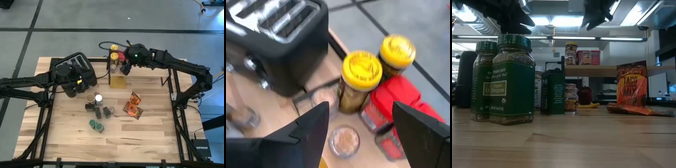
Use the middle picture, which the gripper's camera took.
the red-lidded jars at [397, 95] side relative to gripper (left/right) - Right
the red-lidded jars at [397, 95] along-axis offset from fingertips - 8.6 centimetres
